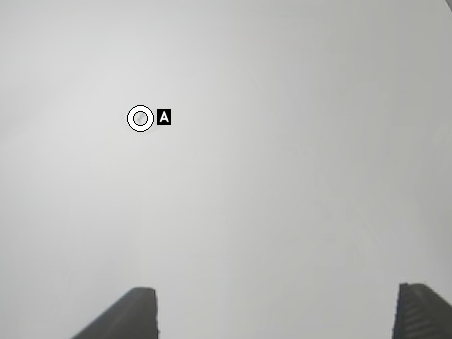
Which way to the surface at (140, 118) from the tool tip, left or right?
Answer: Left.
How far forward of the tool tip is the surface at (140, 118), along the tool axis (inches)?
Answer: ~13.4 in.
